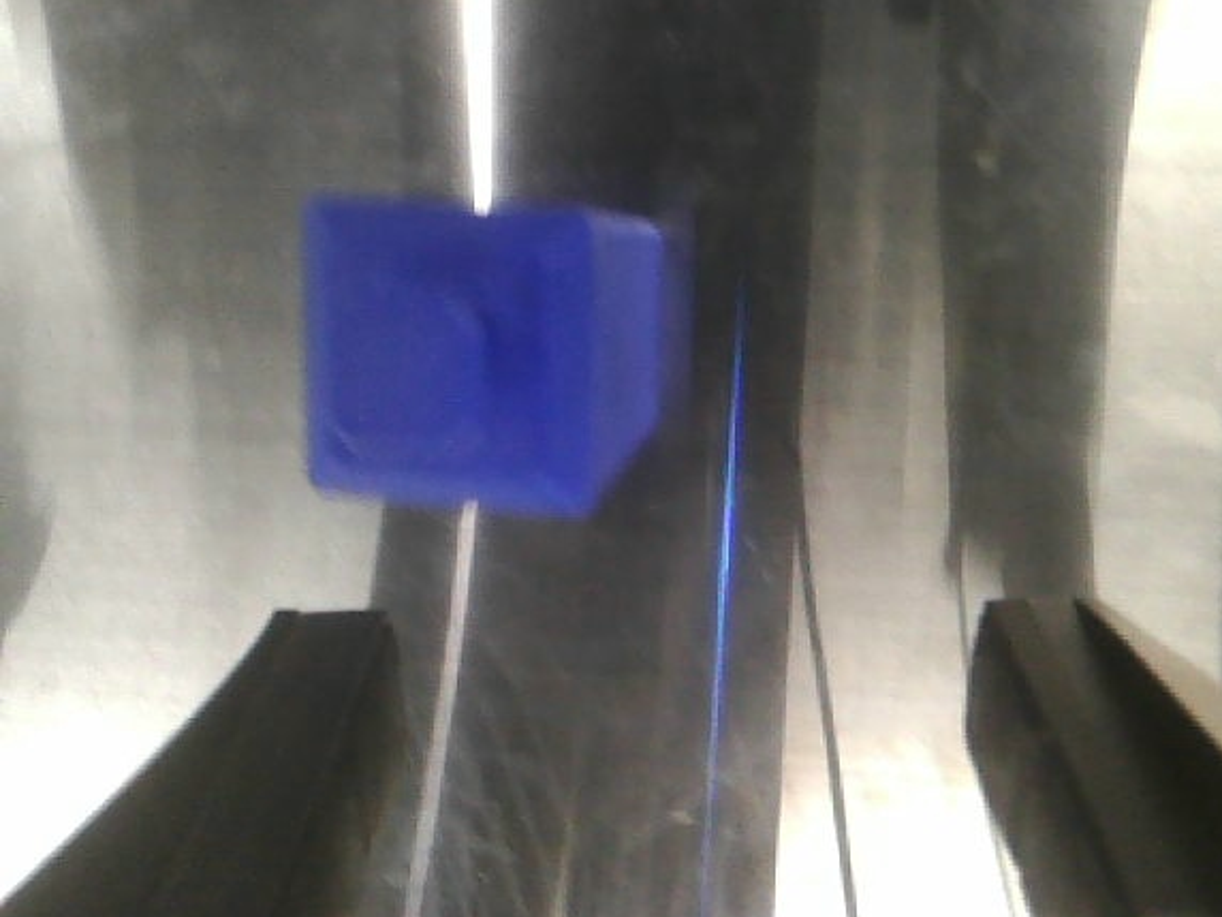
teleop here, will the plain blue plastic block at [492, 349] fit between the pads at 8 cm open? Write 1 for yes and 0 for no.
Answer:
1
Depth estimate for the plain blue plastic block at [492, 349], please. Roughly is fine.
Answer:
15 cm or so.
